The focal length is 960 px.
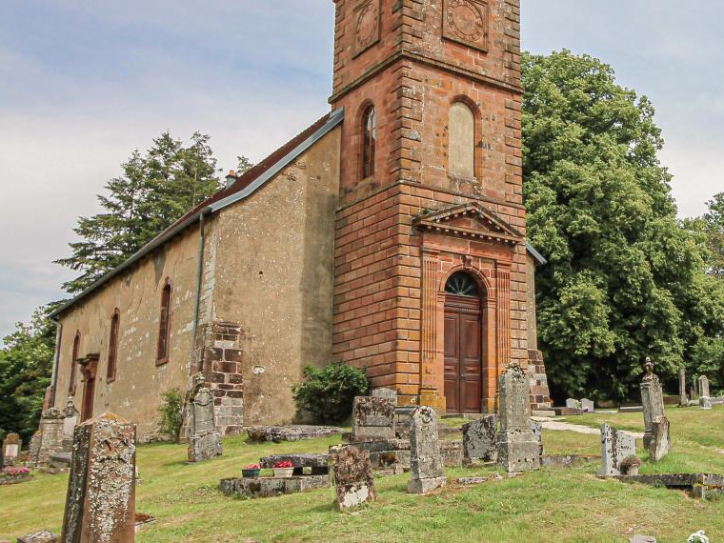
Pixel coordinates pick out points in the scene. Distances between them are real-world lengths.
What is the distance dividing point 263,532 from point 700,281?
2756 cm

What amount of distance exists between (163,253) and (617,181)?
1495 cm

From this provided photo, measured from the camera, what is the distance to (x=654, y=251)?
32940 millimetres

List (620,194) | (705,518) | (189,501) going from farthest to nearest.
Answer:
(620,194), (189,501), (705,518)

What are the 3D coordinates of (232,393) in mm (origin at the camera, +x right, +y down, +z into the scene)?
(-2859, 2803, 22931)

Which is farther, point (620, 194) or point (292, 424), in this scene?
point (620, 194)

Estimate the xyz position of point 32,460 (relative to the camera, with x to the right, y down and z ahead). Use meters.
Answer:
(-7.56, 4.44, 24.40)

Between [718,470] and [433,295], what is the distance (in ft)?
32.1

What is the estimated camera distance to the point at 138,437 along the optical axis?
26.6 meters

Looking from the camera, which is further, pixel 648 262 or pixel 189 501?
pixel 648 262

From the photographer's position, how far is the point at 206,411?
19.0 meters

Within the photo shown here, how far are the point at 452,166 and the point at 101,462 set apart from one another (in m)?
16.5

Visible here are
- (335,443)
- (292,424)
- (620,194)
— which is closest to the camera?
(335,443)

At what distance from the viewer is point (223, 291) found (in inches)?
927

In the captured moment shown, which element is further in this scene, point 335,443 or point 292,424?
point 292,424

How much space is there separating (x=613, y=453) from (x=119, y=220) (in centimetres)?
3845

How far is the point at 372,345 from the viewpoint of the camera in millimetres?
22932

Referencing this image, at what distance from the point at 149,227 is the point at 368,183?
25.1 meters

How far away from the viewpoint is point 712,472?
13649 mm

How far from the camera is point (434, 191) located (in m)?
23.3

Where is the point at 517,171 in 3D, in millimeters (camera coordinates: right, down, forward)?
(4042, -2595, 24677)

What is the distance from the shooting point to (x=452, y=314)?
2321 centimetres

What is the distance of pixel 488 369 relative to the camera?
2307 centimetres
